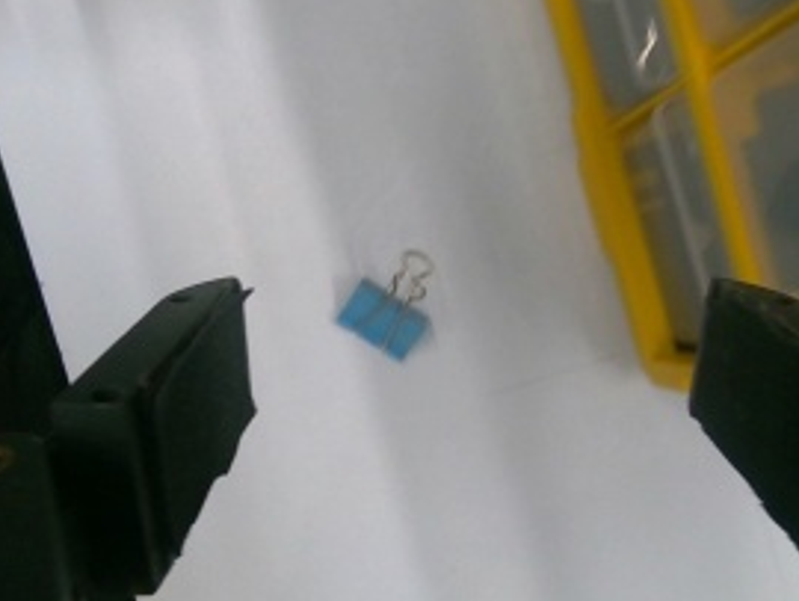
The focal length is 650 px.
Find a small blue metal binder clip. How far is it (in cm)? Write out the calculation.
Pixel: (380, 315)
Edges: (368, 343), (424, 259)
Apparent size = √((424 − 368)² + (343 − 259)²) = 101 px
Real size ≈ 5.5 cm
Distance = focal length × real size ÷ apparent size = 650 × 5.5 ÷ 101 = 35.4 cm
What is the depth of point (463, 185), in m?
0.357
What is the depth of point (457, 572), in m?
0.357
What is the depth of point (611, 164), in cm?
33.8
